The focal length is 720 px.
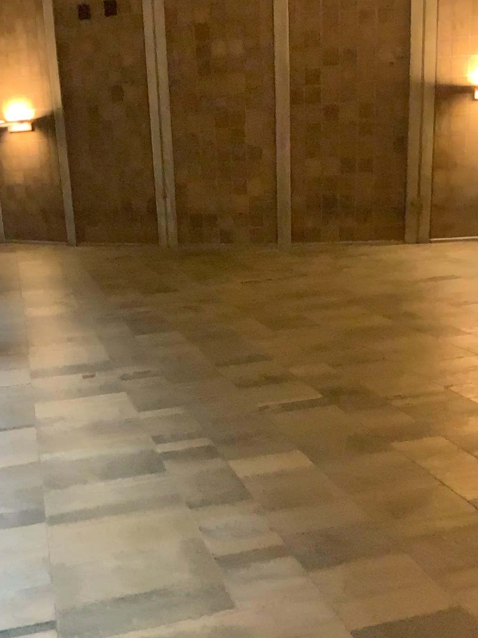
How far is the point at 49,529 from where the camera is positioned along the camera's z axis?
118 inches

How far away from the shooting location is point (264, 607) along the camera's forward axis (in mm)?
2425

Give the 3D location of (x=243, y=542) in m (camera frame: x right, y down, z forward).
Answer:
(0.02, 0.89, 2.85)

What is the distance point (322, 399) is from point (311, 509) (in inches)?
53.9

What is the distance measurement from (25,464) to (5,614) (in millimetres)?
1279

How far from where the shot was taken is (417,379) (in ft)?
15.4

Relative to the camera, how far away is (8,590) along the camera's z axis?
255 cm

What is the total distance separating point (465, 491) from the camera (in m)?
3.23

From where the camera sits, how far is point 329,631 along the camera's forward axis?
2296 mm

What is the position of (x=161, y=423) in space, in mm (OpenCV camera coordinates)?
(-444, 606, 4144)

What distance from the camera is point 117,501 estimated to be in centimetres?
322

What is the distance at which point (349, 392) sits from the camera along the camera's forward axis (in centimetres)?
452

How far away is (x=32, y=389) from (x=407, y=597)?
10.1 feet

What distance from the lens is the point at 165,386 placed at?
4766 millimetres

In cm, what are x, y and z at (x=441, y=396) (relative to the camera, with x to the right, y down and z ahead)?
(122, 47, 441)
